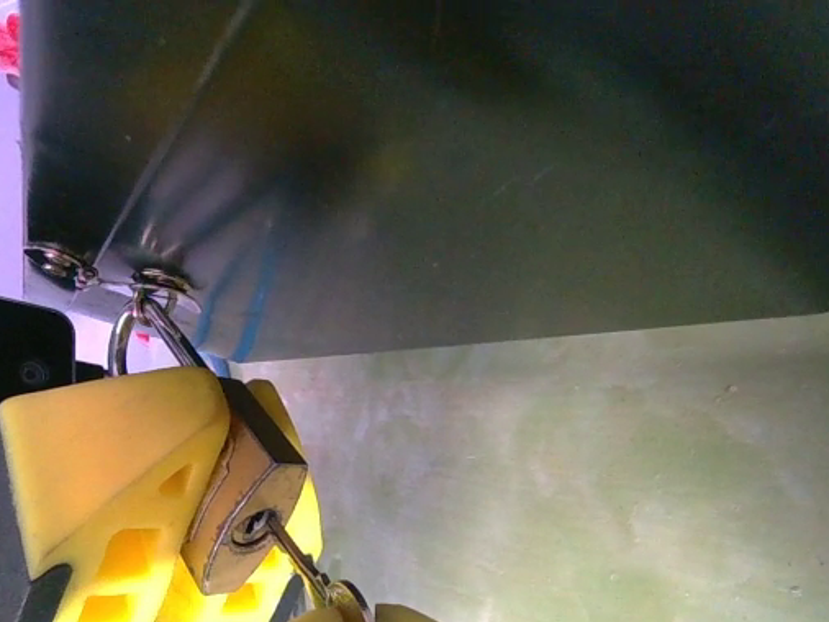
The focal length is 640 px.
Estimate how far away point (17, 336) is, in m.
0.177
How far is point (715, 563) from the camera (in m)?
0.112
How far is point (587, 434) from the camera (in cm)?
14.0
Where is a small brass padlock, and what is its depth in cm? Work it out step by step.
Position in the image: (228, 491)
Opposite edges: (231, 591), (270, 414)
Span in the image = √((270 - 231)² + (591 - 414)²) = 181 px
Actual span ≈ 3.2 cm
Depth = focal length × actual span / span in the image = 640 × 3.2 / 181 = 11.3 cm
